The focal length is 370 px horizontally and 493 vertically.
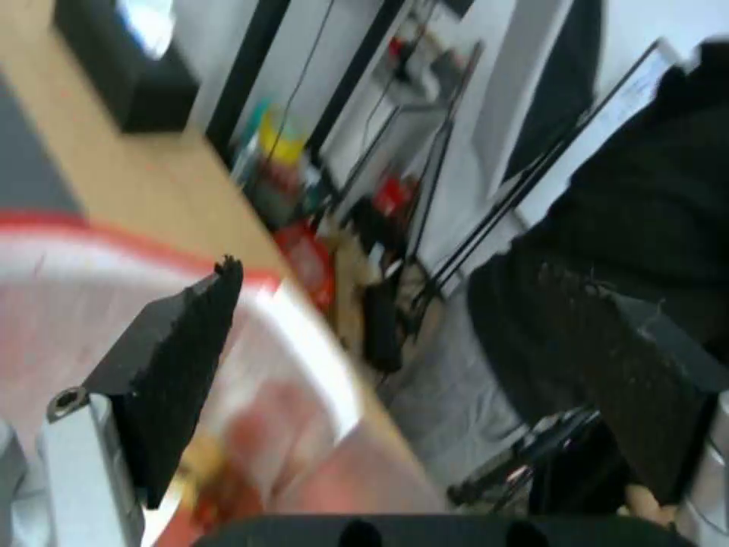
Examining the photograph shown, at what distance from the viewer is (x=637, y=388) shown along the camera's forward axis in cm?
8.9

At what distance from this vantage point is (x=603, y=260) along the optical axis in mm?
595

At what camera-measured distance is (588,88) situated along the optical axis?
1324 millimetres

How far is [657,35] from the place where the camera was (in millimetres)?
1751

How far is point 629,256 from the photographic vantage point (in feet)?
1.84

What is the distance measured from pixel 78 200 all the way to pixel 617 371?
0.54 m

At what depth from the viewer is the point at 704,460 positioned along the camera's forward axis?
0.07m

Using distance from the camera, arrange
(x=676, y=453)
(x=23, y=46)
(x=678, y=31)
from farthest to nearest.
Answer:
1. (x=678, y=31)
2. (x=23, y=46)
3. (x=676, y=453)

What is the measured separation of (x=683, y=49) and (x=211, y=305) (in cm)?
238.7

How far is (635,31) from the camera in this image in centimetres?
178.0

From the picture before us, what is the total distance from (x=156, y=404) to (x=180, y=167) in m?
0.55

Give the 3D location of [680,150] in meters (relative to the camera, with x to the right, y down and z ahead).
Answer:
(0.466, -0.135, 0.535)

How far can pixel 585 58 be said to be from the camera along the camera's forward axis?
123.8 centimetres

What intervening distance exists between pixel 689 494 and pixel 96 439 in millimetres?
117

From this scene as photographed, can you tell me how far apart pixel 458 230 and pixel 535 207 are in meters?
0.52

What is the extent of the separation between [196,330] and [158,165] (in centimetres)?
51.7

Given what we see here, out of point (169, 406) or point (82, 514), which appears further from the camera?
point (169, 406)

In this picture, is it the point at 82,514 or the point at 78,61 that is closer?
the point at 82,514

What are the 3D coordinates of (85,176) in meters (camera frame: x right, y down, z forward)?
(-0.349, -0.090, 0.457)

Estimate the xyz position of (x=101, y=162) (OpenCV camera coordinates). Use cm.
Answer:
(-34.3, -10.8, 47.7)

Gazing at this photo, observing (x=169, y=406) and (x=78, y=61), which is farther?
(x=78, y=61)

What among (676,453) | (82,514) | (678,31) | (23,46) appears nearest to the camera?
(82,514)

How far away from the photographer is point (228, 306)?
11.6 cm
